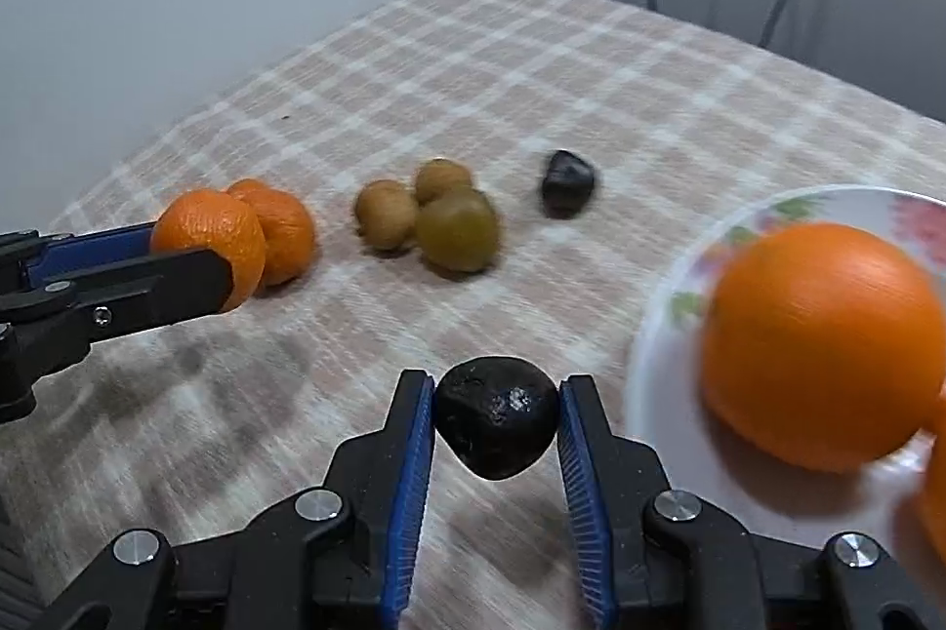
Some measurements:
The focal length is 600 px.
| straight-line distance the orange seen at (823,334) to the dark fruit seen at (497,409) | 7 cm |
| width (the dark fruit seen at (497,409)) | 2 cm |
